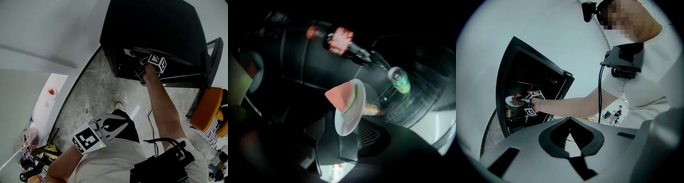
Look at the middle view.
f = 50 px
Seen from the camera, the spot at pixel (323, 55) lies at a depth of 166mm.
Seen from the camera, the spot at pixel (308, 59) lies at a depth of 170mm.
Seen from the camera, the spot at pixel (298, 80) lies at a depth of 221mm.
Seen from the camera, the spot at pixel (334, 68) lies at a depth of 200mm.
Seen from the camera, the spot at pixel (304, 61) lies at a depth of 175mm.
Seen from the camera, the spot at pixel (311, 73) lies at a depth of 206mm.
